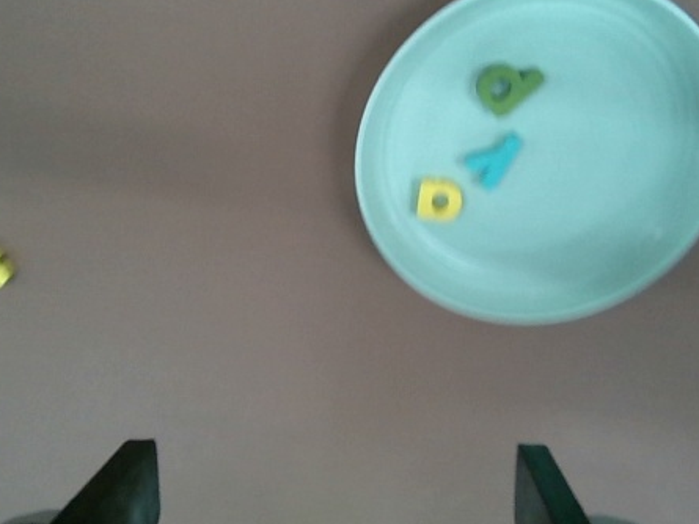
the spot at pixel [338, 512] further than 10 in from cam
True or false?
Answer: true
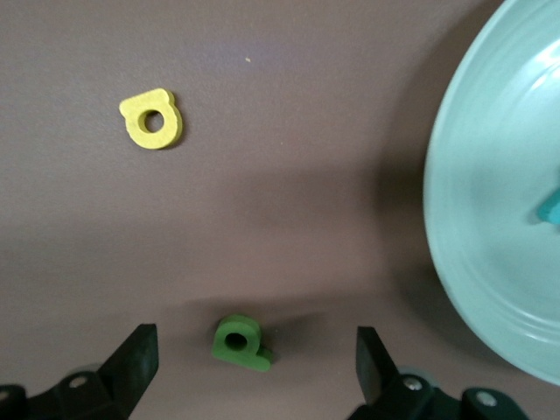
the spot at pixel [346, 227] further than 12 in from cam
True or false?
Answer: false
